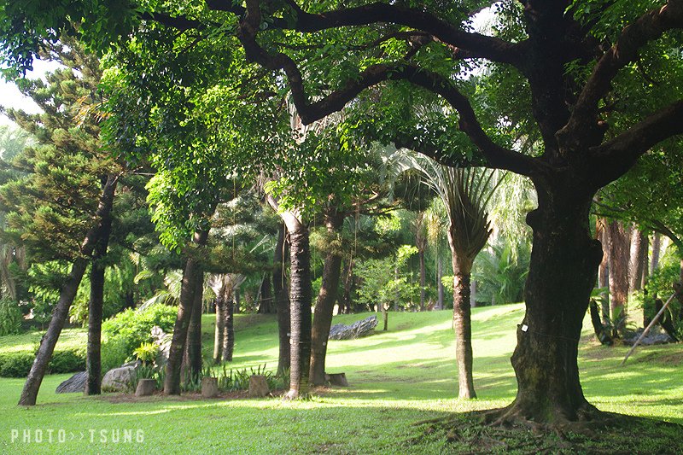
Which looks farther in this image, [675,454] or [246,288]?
[246,288]

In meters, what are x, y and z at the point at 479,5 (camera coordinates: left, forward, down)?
(-2.45, 10.66, -3.95)

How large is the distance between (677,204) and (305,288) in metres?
7.30

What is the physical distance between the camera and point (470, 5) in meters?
10.1

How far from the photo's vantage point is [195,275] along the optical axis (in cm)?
1540

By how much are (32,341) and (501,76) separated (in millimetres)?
24058

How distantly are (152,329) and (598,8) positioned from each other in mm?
19466

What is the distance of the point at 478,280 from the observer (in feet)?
143

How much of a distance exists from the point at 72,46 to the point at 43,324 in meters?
23.6

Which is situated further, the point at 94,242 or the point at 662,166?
the point at 94,242

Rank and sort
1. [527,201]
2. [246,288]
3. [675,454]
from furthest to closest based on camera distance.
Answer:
[246,288]
[527,201]
[675,454]

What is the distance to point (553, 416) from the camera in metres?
7.53

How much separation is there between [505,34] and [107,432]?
9570 mm

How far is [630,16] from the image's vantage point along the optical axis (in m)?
7.17

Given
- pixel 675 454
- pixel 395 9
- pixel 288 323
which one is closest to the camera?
pixel 675 454

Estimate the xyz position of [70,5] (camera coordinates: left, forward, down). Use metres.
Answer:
(2.73, 6.03, -2.23)

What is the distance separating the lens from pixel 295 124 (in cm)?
1314

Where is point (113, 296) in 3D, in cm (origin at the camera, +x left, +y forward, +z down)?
(1246, 3284, 379)

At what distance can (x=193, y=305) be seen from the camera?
1545 centimetres

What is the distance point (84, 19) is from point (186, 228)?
4097 mm

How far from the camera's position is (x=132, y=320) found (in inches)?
882

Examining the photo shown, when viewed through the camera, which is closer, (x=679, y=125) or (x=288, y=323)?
(x=679, y=125)

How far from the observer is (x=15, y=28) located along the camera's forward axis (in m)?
6.37
